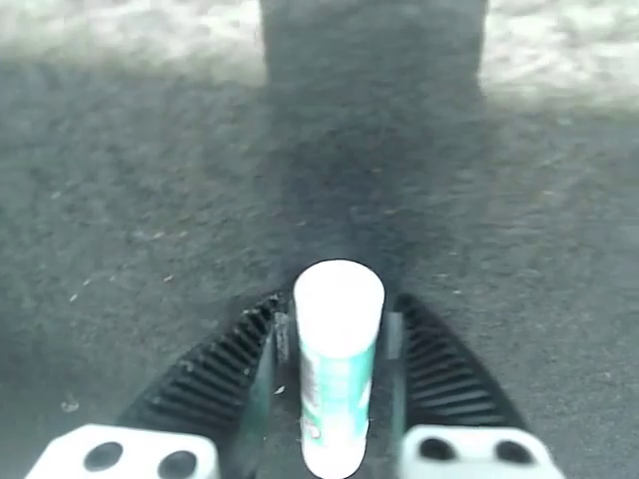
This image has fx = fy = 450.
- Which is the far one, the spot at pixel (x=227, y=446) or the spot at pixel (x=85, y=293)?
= spot at pixel (x=85, y=293)
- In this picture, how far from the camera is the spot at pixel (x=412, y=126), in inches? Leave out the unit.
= 3.8
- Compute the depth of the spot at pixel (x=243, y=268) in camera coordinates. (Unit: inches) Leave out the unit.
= 4.9
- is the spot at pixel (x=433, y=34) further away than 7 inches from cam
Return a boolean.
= False
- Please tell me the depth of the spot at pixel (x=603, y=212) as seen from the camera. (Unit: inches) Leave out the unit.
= 4.2
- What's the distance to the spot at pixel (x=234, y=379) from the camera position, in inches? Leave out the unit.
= 3.8
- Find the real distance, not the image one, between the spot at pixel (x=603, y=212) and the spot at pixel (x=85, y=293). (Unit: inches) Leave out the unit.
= 5.6
